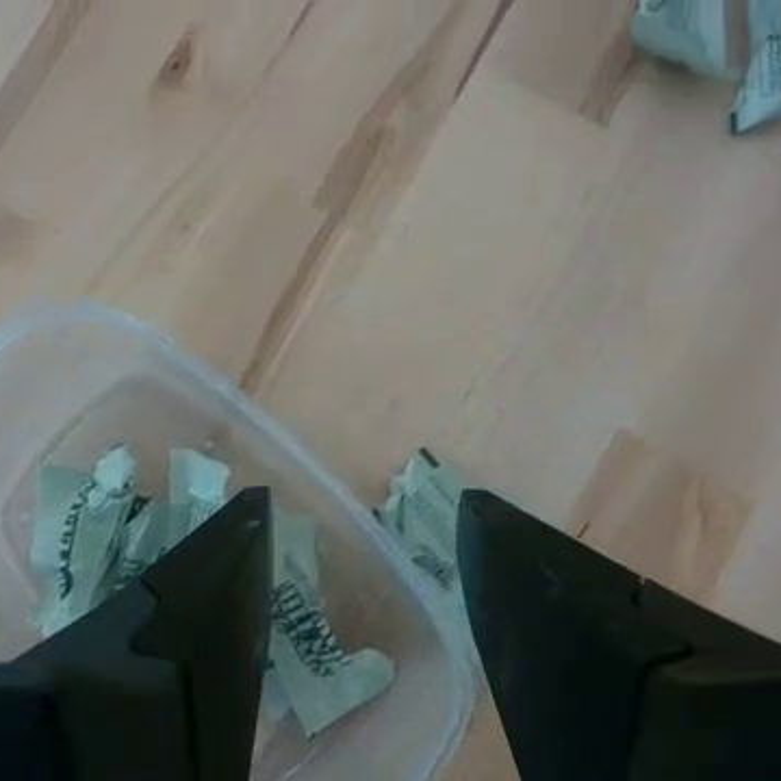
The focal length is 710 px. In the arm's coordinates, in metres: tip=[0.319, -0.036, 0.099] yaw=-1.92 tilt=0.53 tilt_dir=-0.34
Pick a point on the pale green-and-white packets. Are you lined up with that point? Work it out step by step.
Pale green-and-white packets: at (92, 532)
Where the gripper would land: (341, 521)
Error right in the picture ≈ -0.065 m
Error up in the picture ≈ -0.003 m
Picture right, in the arm's axes = (cos(yaw), sin(yaw)) = (cos(-1.92), sin(-1.92)) = (-0.342, -0.940)
Picture up, in the arm's axes = (-sin(yaw), cos(yaw)) = (0.940, -0.342)
Move = error right · picture right + error up · picture up = -0.065 · (-0.342, -0.940) + (-0.003) · (0.940, -0.342) = (0.019, 0.062) m
New position = tip + move = (0.319, -0.036) + (0.019, 0.062) = (0.338, 0.026) m
Length of the move = √(0.019² + 0.062²) = 0.065 m
Lined up (within 0.02 m)? 0.065 ≥ 0.02, so no
